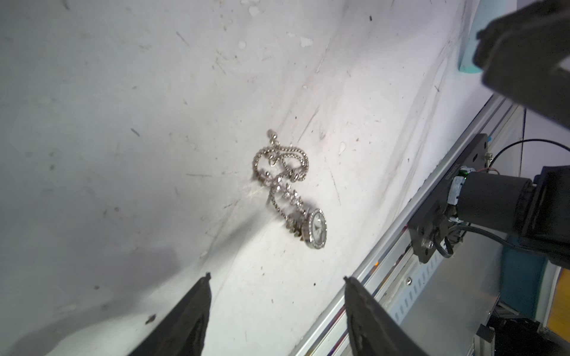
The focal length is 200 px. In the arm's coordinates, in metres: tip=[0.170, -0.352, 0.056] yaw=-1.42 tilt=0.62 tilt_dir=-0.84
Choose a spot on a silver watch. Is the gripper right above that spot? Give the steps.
Silver watch: at (289, 192)
Going straight down, the gripper lands at: (249, 251)
Offset right in the picture ≈ 0.030 m
Offset up in the picture ≈ 0.033 m
Picture right, in the arm's axes = (cos(yaw), sin(yaw)) = (cos(-1.42), sin(-1.42)) = (0.150, -0.989)
Picture up, in the arm's axes = (-sin(yaw), cos(yaw)) = (0.989, 0.150)
Move = offset right × picture right + offset up × picture up = 0.030 × (0.150, -0.989) + 0.033 × (0.989, 0.150) = (0.037, -0.025) m
Goal = tip + move = (0.170, -0.352) + (0.037, -0.025) = (0.207, -0.377) m
Length of the move = √(0.037² + (-0.025)²) = 0.045 m
Lined up (within 0.02 m)? 0.045 ≥ 0.02, so no
